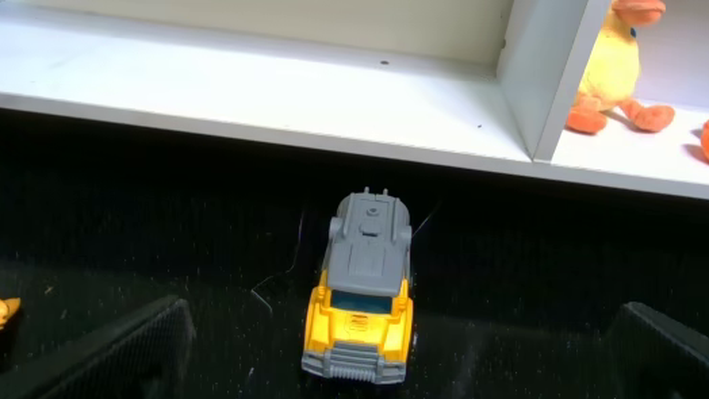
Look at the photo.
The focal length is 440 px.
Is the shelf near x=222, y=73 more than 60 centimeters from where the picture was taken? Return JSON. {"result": false}
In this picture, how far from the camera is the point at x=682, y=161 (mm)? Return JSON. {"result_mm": 312}
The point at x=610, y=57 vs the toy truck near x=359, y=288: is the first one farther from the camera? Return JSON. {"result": true}
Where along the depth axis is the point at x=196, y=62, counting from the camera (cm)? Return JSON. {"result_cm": 37.9}
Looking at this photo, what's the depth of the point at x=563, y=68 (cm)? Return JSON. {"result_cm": 26.5}
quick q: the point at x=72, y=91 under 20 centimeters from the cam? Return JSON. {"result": false}
